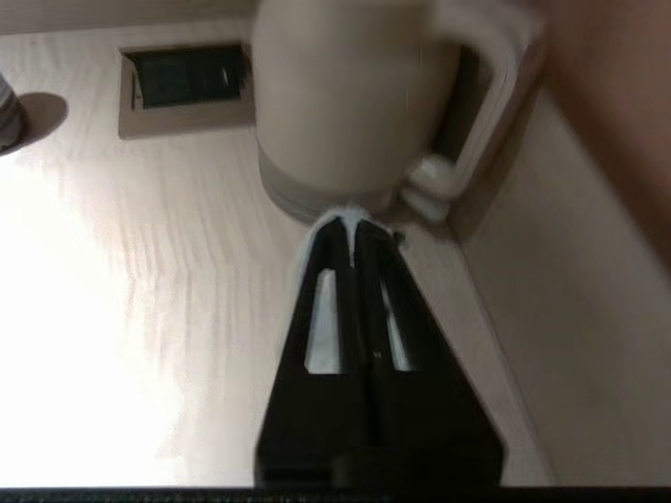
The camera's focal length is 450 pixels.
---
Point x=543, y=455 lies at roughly 29.2 cm from the camera.
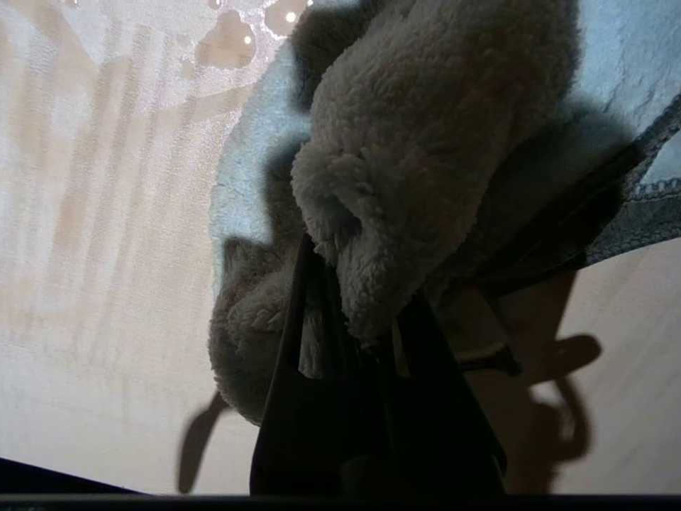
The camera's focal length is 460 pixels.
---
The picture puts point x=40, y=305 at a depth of 18.2 cm.
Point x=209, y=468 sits 21.4 cm from the camera.
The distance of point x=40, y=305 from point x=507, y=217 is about 18.2 cm.
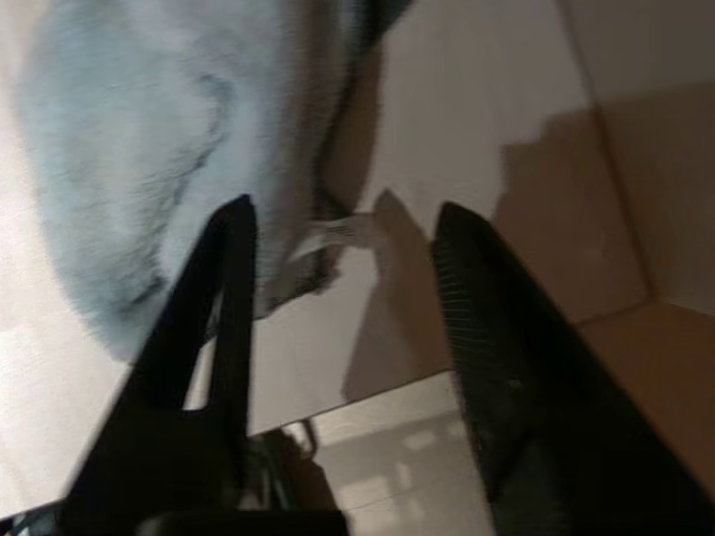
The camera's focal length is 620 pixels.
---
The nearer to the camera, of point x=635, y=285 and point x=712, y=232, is point x=712, y=232.
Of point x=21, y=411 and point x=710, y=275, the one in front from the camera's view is point x=710, y=275.
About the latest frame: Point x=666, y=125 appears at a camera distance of 19.0 cm.
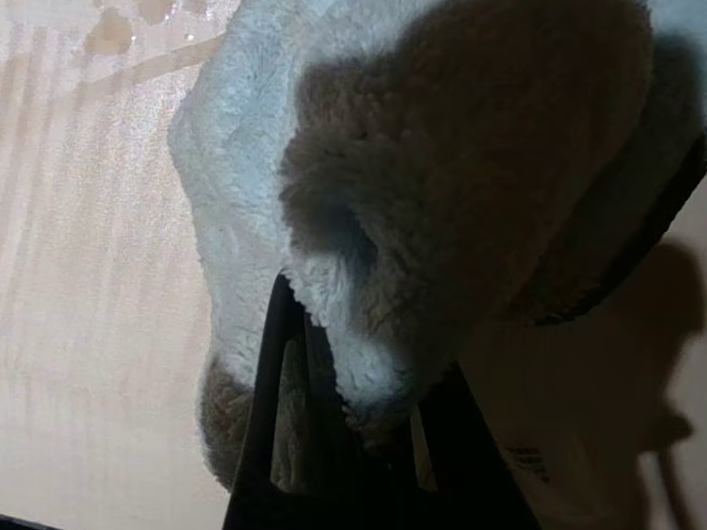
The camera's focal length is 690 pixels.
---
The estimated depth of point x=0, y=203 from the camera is 25.9 cm.
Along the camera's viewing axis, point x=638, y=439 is 26.6 cm out.
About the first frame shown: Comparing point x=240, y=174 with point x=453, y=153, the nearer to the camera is point x=453, y=153.
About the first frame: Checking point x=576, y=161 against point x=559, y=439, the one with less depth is point x=576, y=161.
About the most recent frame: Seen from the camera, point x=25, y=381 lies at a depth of 27.3 cm.
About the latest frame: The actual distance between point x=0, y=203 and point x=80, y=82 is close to 5.8 cm.
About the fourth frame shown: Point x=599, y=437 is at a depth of 26.6 cm.
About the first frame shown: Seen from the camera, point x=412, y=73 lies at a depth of 25.5 cm.
